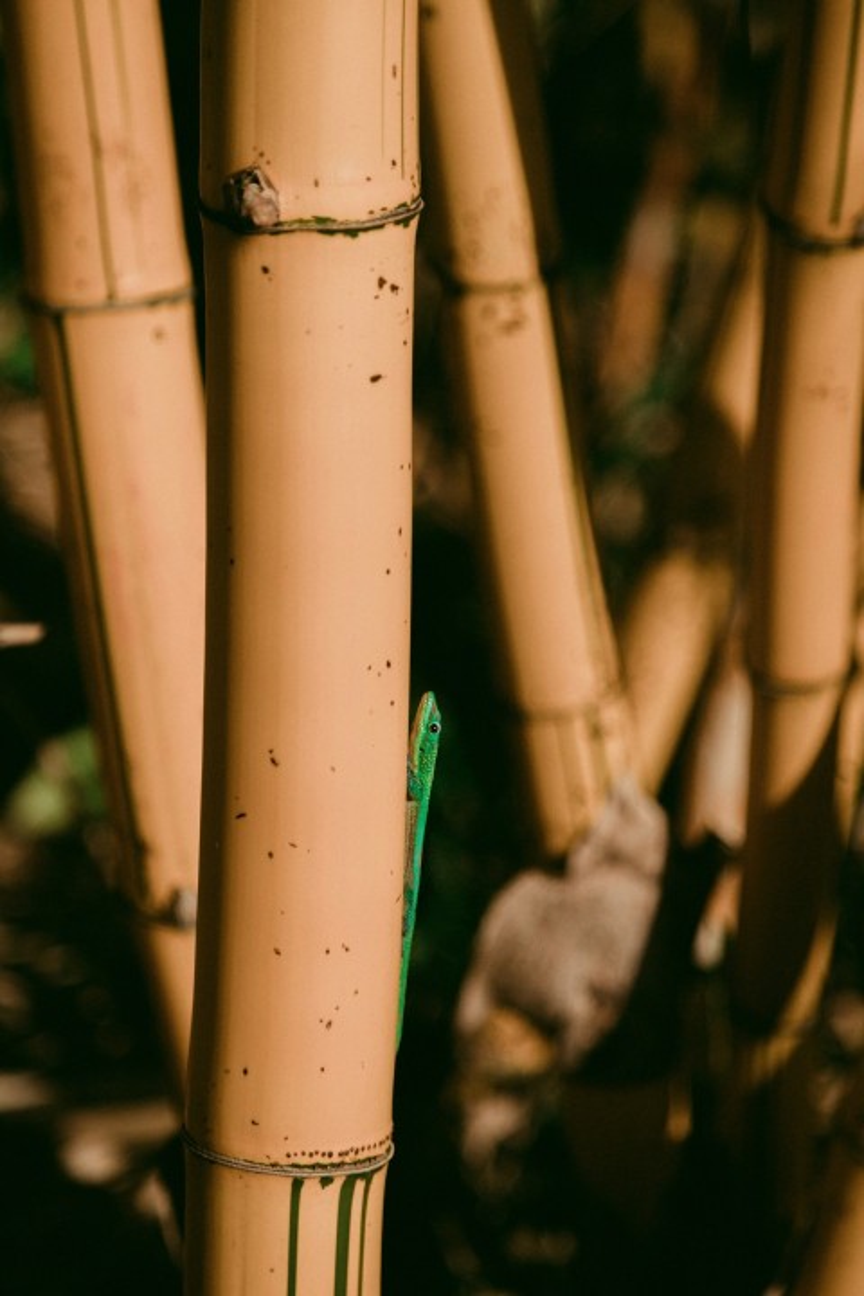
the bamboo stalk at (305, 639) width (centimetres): 5
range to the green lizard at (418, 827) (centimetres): 66
